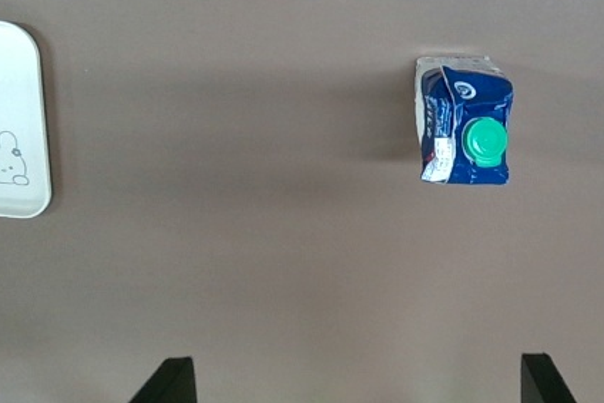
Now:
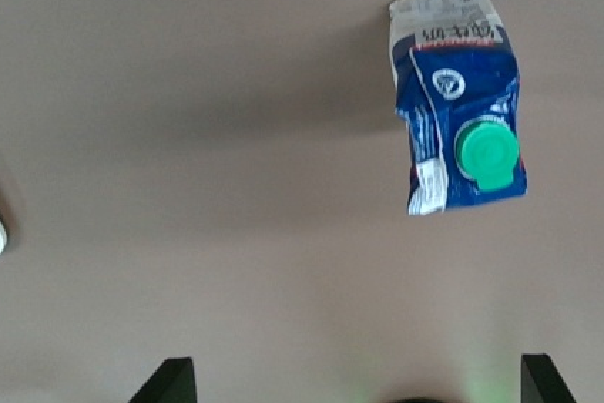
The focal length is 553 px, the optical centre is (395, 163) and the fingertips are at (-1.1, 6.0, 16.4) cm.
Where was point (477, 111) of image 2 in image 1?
[482, 110]
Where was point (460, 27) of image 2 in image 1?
[473, 67]
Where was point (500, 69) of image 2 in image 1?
[501, 87]
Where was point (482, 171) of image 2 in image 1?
[480, 150]
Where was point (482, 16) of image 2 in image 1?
[488, 67]
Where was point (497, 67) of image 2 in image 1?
[499, 86]
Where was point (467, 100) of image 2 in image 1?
[477, 101]
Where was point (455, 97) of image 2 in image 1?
[468, 98]
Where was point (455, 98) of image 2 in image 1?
[468, 99]
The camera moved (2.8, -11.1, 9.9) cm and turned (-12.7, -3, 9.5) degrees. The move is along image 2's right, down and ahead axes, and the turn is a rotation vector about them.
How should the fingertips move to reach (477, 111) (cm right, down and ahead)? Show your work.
Match in image 1: (482, 110)
Lens distortion: small
Without the rotation = (482, 110) rotated by (12.7, 3, -9.5) degrees = (496, -36)
Disparity in y = -36 - 111 = -147 px
Pixels from centre = -36 - 163 = -199 px
Depth = (focal length * move down - pixels from centre * move ahead) / disparity = (553 * (-11.1) - (-199) * 9.9) / (-147) = (-6138.3 - (-1970.1)) / (-147) = -4168.2 / (-147) = 28.4 cm
Right of the camera = (x - centre x) * depth / focal length = (477 - 395) * 28.4 / 553 = 4.2 cm
Down from the camera = (y - centre y) * depth / focal length = (111 - 163) * 28.4 / 553 = -2.7 cm
From the fingertips = (right, down, depth) - fingertips = (4.2, -2.7, 28.4) - (-1.1, 6.0, 16.4) = (5.3, -8.7, 12.0) cm
Between the fingers? no
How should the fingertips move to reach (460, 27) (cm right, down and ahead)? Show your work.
Match in image 1: (473, 67)
Lens distortion: small
Without the rotation = (473, 67) rotated by (12.7, 3, -9.5) degrees = (480, -83)
Disparity in y = -83 - 27 = -110 px
Pixels from centre = -83 - 163 = -246 px
Depth = (focal length * move down - pixels from centre * move ahead) / disparity = (553 * (-11.1) - (-246) * 9.9) / (-110) = (-6138.3 - (-2435.4)) / (-110) = -3702.9 / (-110) = 33.7 cm
Right of the camera = (x - centre x) * depth / focal length = (460 - 395) * 33.7 / 553 = 4.0 cm
Down from the camera = (y - centre y) * depth / focal length = (27 - 163) * 33.7 / 553 = -8.3 cm
From the fingertips = (right, down, depth) - fingertips = (4.0, -8.3, 33.7) - (-1.1, 6.0, 16.4) = (5.1, -14.3, 17.3) cm
Between the fingers? no
